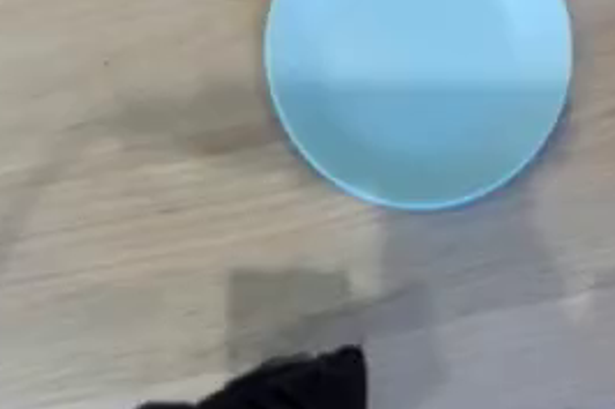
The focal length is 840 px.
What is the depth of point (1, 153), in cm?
31.7
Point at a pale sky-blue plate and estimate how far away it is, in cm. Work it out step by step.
Location: (421, 24)
Opposite edges: (267, 50), (569, 50)
Apparent size = 569 - 267 = 302 px
Actual size ≈ 11.3 cm
Depth = focal length × actual size / apparent size = 840 × 11.3 / 302 = 31.4 cm
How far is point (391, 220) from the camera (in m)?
0.33
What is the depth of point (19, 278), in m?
0.32
